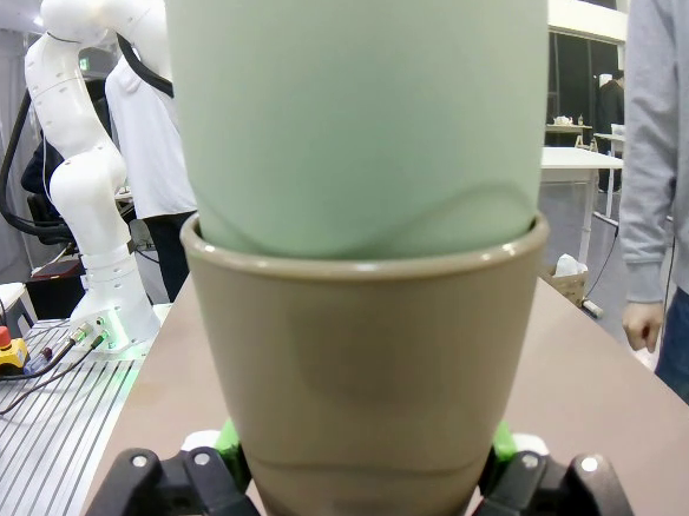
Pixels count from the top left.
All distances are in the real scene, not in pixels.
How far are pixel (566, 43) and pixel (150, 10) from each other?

Just about 5.520 meters.

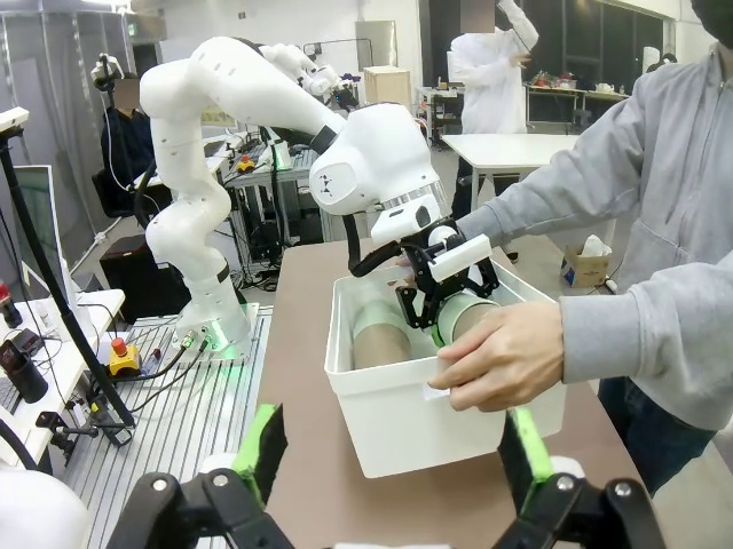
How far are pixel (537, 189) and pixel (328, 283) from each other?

Just about 0.563 meters.

